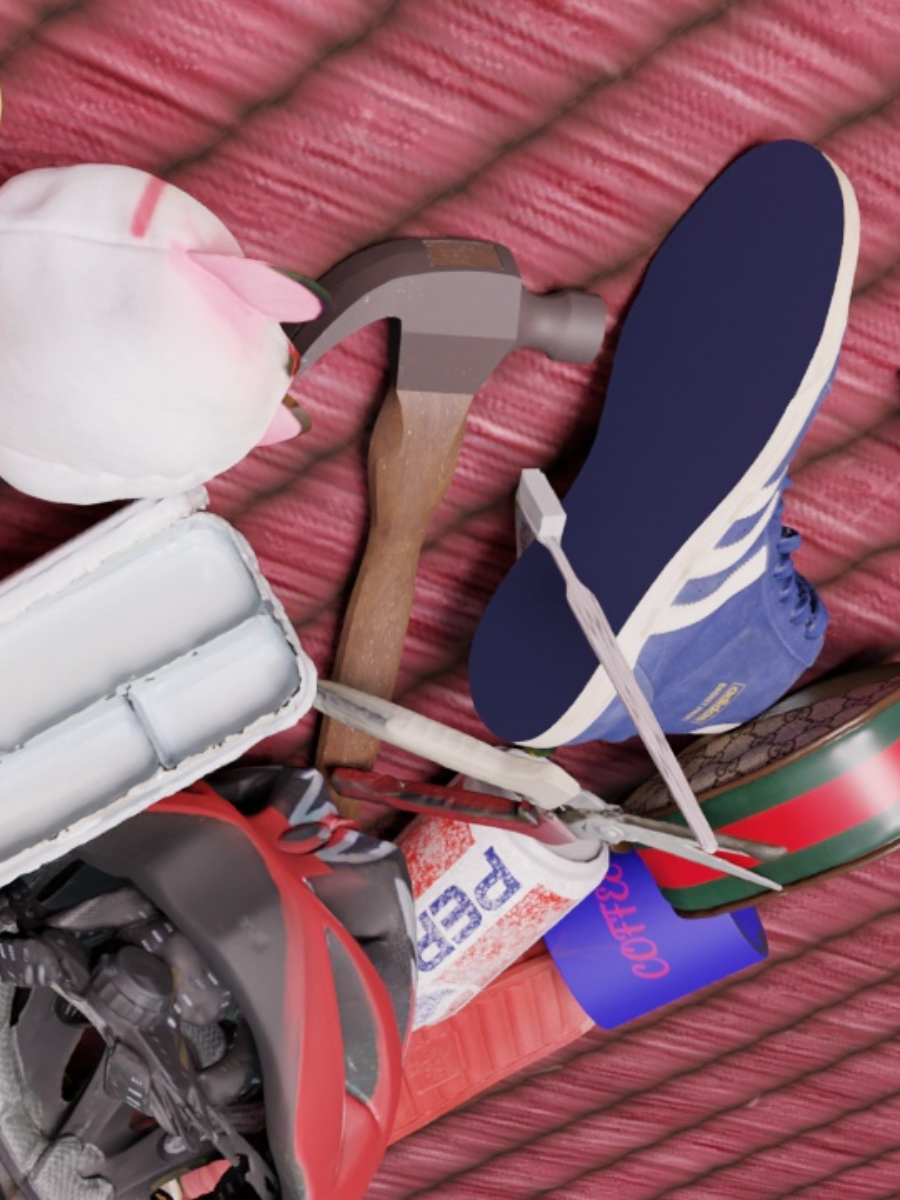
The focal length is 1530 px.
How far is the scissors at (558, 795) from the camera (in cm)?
59.9
